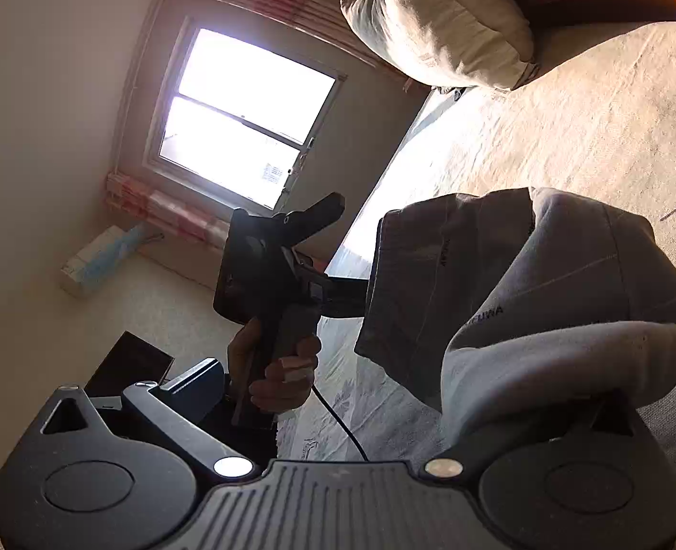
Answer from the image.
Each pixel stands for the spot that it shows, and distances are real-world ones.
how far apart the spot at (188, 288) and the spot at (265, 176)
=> 3.9 feet.
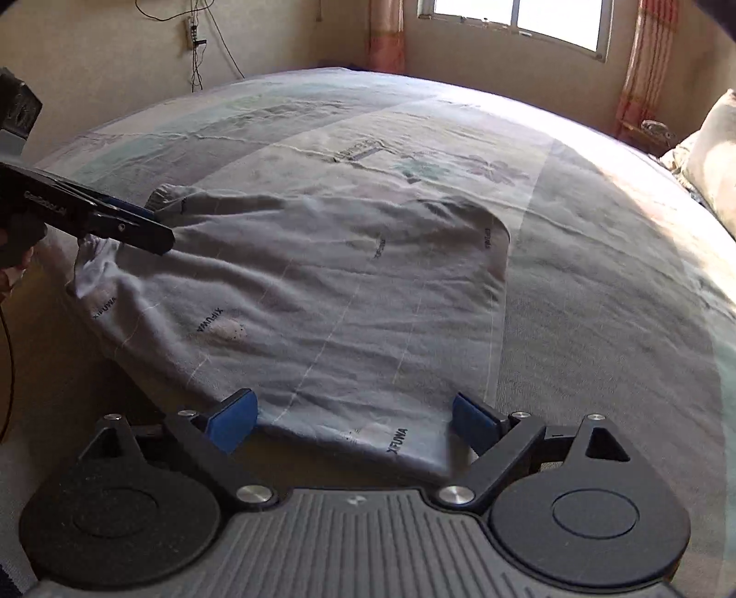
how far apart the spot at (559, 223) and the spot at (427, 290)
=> 0.7 feet.
